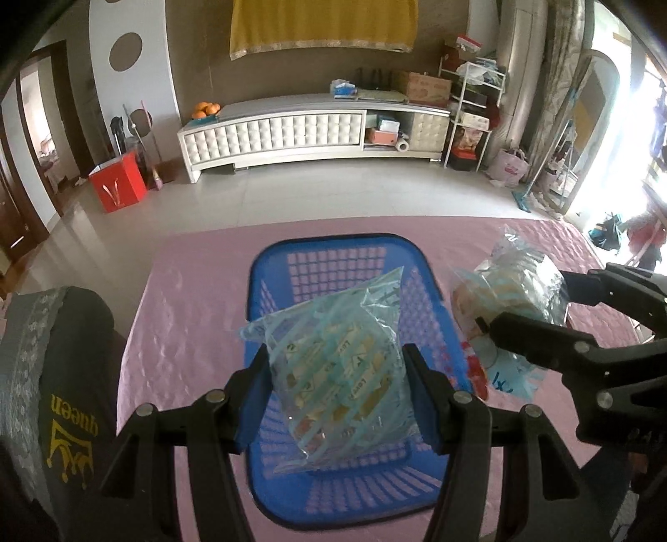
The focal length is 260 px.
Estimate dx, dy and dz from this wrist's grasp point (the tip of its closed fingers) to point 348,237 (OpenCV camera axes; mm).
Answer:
(10, -80, 136)

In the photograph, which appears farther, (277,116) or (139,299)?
(277,116)

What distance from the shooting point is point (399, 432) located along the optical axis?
0.092 meters

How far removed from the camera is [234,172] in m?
1.439

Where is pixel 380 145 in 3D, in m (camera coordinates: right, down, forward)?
(0.271, -0.868, 1.480)

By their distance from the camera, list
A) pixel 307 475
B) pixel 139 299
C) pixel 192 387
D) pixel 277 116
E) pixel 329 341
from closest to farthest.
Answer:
pixel 329 341, pixel 307 475, pixel 192 387, pixel 139 299, pixel 277 116

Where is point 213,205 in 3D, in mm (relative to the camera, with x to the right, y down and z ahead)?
(-687, -406, 1240)

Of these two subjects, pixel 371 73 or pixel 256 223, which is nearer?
pixel 256 223

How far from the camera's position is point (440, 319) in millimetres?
219

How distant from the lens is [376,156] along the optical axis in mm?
1577

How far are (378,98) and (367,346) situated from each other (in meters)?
1.580

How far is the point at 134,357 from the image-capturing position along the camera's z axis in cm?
28.0

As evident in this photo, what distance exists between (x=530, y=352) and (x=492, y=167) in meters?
1.948

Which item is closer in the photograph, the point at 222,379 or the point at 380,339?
the point at 380,339

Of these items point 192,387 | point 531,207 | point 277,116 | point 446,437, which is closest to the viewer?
point 446,437

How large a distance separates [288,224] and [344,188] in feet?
3.150

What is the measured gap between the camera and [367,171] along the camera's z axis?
1.454 m

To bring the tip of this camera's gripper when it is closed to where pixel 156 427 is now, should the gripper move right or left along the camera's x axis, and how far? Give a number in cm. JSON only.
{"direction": "left", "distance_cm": 5.5}

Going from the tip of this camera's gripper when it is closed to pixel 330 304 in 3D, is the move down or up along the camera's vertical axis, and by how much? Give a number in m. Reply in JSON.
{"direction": "up", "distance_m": 0.025}

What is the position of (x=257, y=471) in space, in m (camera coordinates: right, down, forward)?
(-0.056, 0.131, 0.132)

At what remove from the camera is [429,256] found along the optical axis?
16.92 inches

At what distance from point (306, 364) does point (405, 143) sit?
5.560 ft

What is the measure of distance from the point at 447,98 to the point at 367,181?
83.7 cm

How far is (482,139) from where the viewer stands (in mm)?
1389

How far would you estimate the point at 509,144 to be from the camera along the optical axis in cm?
136.1

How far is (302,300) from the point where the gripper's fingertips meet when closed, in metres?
0.196

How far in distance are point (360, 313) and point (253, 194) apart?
1363mm
